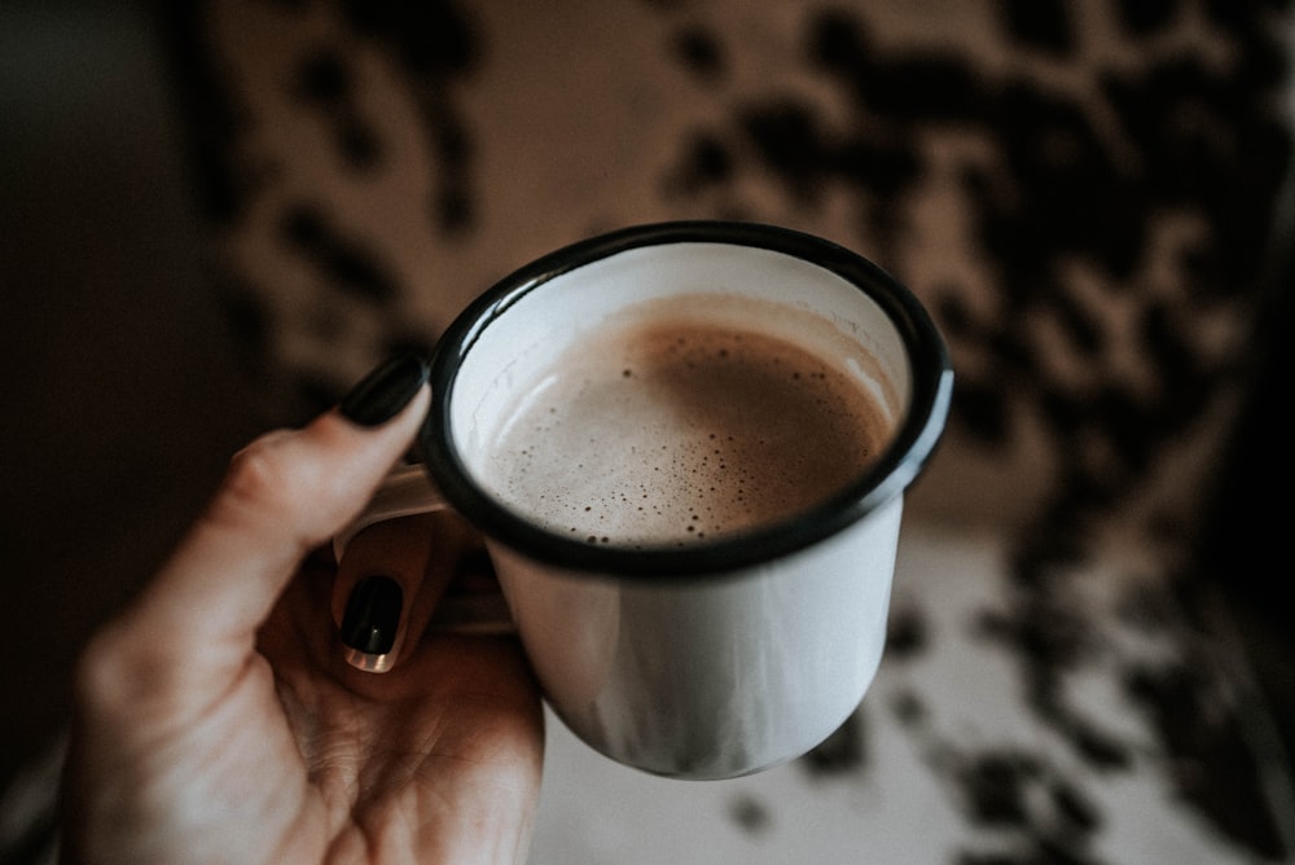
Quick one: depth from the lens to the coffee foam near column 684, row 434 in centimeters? 25.7 centimetres
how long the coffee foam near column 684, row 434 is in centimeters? 7.0 centimetres
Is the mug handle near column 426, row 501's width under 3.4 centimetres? yep
